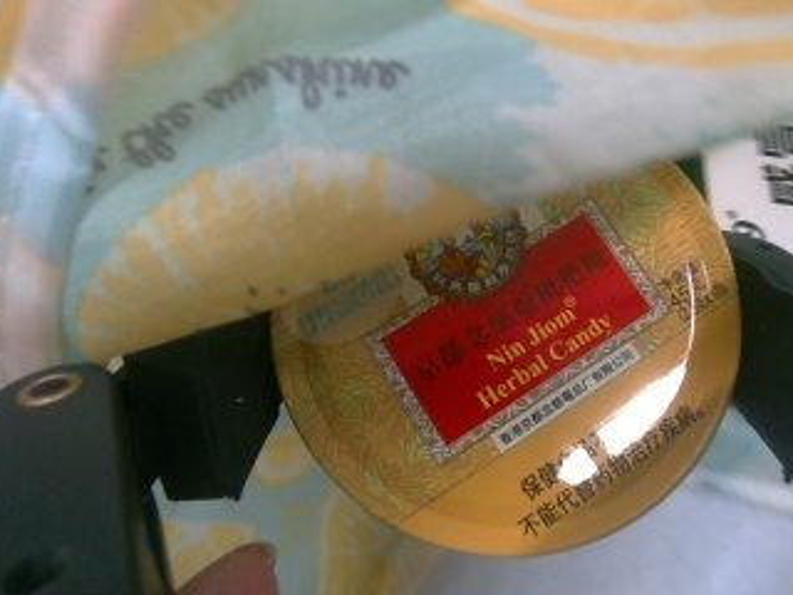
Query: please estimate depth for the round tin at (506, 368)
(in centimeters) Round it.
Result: I'd say 7 cm.
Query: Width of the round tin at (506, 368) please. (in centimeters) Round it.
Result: I'd put it at 6 cm.
